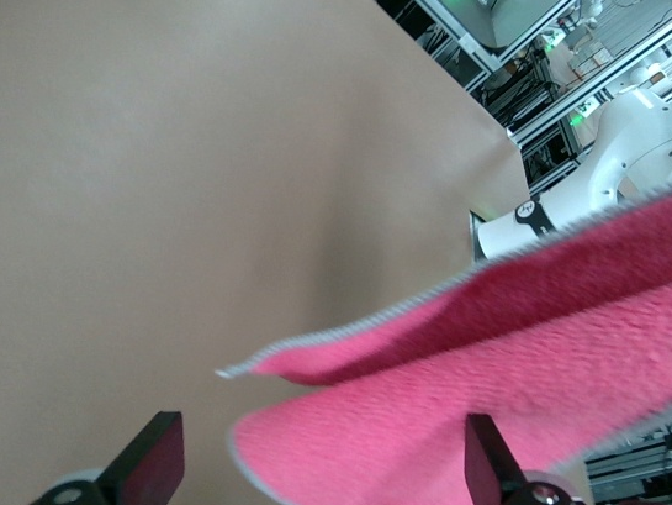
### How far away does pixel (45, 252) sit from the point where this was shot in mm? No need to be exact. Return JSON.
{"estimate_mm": 420}

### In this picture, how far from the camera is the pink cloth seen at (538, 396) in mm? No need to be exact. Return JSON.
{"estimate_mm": 145}

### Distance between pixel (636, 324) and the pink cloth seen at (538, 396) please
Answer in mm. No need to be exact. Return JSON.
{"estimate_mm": 36}

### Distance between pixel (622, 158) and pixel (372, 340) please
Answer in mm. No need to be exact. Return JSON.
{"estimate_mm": 816}

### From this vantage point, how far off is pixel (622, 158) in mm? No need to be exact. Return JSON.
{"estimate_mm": 797}

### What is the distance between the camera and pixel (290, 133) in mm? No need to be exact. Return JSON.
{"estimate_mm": 748}

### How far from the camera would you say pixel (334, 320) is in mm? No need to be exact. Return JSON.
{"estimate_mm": 606}

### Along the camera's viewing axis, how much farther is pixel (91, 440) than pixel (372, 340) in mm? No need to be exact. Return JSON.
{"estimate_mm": 206}

